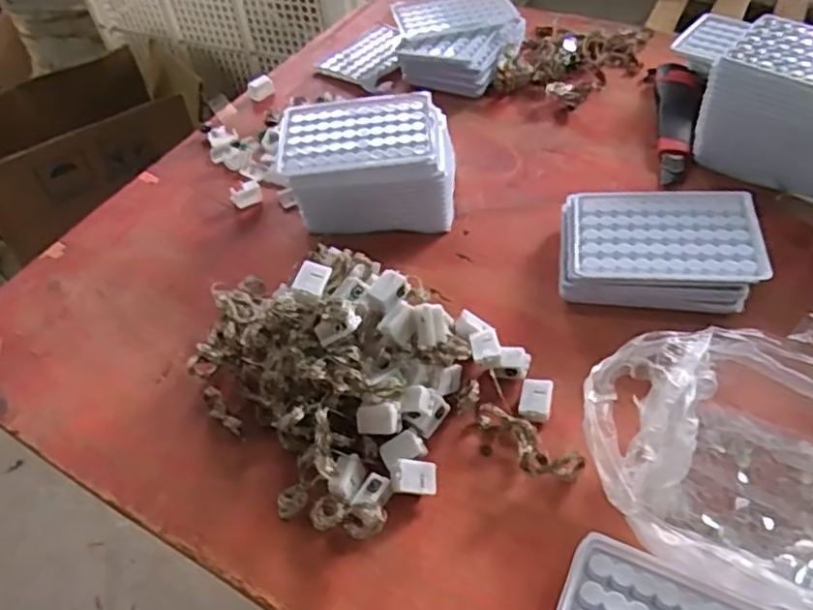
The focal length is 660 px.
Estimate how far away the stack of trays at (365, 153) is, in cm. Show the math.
Edge pixels: (277, 162), (455, 162)
Real span: about 15.5 cm
Apparent span = 455 - 277 = 178 px
Distance = focal length * real span / apparent span = 660 * 15.5 / 178 = 57.5 cm
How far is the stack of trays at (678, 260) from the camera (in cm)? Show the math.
Edge pixels: (558, 262), (771, 262)
Real span: about 16.2 cm
Apparent span = 771 - 558 = 213 px
Distance = focal length * real span / apparent span = 660 * 16.2 / 213 = 50.2 cm
